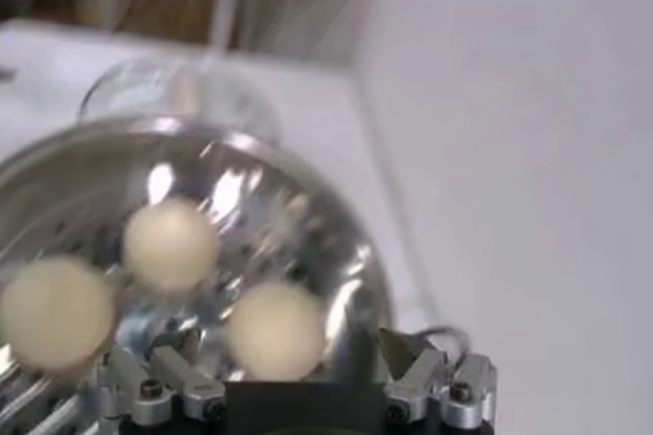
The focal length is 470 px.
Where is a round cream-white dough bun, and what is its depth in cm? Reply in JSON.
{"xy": [277, 324], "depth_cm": 33.1}
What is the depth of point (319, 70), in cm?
84.6
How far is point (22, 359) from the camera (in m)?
0.306
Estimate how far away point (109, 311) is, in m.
0.326
